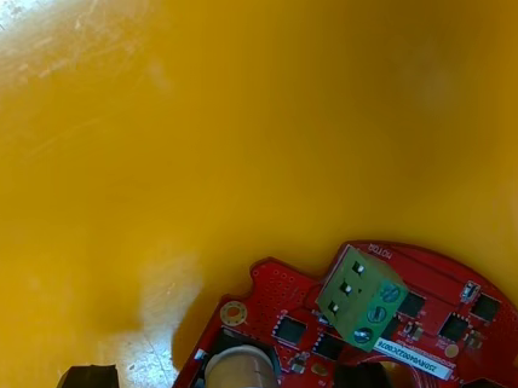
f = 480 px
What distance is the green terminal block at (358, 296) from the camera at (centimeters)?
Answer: around 9 cm
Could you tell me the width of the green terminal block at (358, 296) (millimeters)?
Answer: around 16 mm
